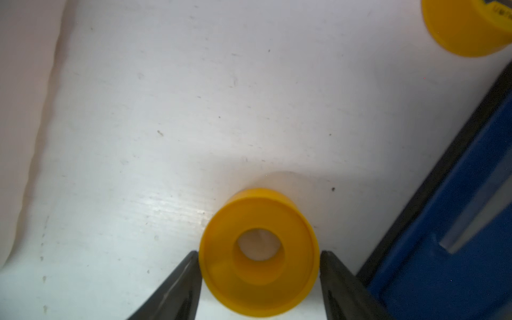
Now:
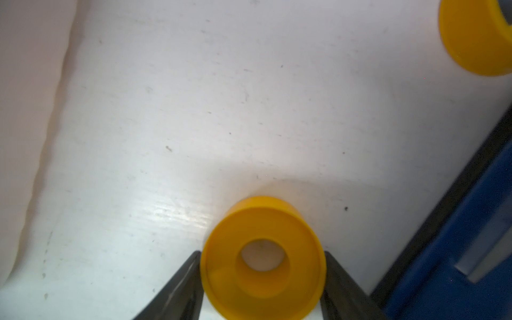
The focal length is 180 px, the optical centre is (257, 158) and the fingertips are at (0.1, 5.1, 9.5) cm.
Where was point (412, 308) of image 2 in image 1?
[397, 282]
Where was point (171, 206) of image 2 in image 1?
[163, 189]
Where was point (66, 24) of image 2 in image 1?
[57, 10]
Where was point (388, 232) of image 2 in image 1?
[375, 211]
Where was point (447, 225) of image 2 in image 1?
[430, 203]
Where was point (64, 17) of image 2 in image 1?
[55, 3]
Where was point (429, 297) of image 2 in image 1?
[412, 271]
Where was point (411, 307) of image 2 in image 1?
[395, 281]
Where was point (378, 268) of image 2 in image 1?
[366, 246]
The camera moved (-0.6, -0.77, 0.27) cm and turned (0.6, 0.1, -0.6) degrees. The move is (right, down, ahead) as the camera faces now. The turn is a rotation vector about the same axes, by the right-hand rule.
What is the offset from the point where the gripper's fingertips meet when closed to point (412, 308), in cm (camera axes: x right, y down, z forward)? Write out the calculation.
Match in image 1: (397, 282)
Lens distortion: small, but non-square pixels can throw off triangulation
Depth ≈ 8.6 cm
Right of the camera ≈ 7.5 cm
Down from the camera ≈ 6.7 cm
Offset = (right, down, depth) − fingertips = (7.5, 6.7, 8.6) − (0.1, 5.1, 9.5) = (7.4, 1.6, -0.9) cm
Would closing now pinch that exact spot? no
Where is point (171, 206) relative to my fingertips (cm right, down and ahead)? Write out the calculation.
Match in image 1: (163, 189)
Lens distortion: small
Without the rotation = (163, 189) rotated by (-0.6, -0.1, 0.6) degrees = (162, 190)
Shift in y = 190 − 206 = -16 px
Pixels from centre = 190 − 158 = 32 px
Depth = (focal length × move down − pixels from centre × move ahead) / shift = (180 × (-0.77) − 32 × 0.27) / (-16) = (-138.6 − 8.64) / (-16) = -147.24 / (-16) = 9.2 cm
Right of the camera ≈ -4.4 cm
Down from the camera ≈ 2.3 cm
Offset = (right, down, depth) − fingertips = (-4.4, 2.3, 9.2) − (0.1, 5.1, 9.5) = (-4.5, -2.8, -0.3) cm
Would closing now pinch that exact spot? no
